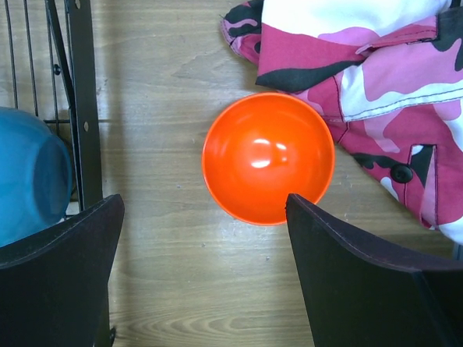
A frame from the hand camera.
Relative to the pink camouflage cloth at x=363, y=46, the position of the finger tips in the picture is lower.
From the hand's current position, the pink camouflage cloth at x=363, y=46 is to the right.
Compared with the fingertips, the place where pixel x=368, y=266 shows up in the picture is lower.
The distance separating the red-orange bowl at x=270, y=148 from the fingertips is 15.0 centimeters.
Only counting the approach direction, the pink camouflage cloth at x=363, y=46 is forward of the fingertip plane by 14.0 centimeters.
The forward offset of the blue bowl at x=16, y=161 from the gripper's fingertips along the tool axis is 5.1 centimeters.
